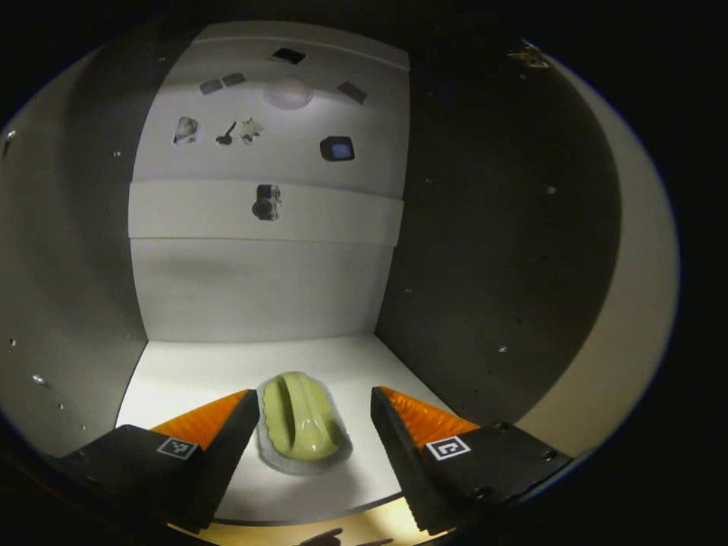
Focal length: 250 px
> From this vantage point, how far off is the white cabinet shelf at pixel column 186, row 375?
Roughly 19.5 centimetres.
> Checking: how far is the spot at pixel column 376, row 446 from the yellow-green scrubbing brush at pixel column 300, row 422?
Roughly 7.7 centimetres.
> Which is the more faraway one, the spot at pixel column 425, row 123 or the yellow-green scrubbing brush at pixel column 300, row 422?
The spot at pixel column 425, row 123.
> What distance separates the spot at pixel column 296, row 450 from the camera?
Roughly 12.8 centimetres.
> I need to know: is the spot at pixel column 166, row 311 over 50 centimetres from the camera?
No.
